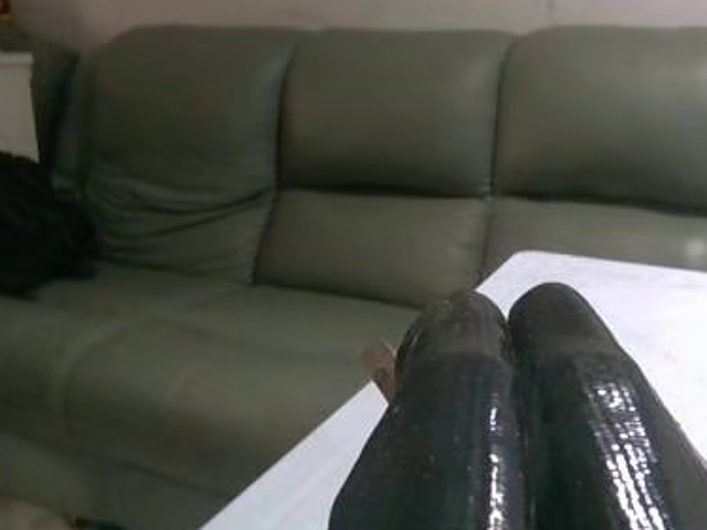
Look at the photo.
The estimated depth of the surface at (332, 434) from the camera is 43.1 cm.
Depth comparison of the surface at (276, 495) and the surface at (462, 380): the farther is the surface at (276, 495).
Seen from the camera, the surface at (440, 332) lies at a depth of 8.2 cm.
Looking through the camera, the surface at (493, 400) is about 6.7 cm away.
